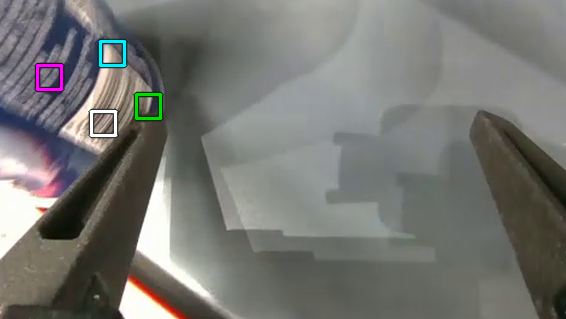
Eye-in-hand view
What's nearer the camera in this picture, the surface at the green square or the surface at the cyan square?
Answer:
surface at the cyan square
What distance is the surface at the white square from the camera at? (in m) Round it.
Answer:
0.12
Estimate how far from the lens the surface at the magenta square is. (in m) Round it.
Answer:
0.09
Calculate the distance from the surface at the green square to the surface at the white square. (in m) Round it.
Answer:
0.02
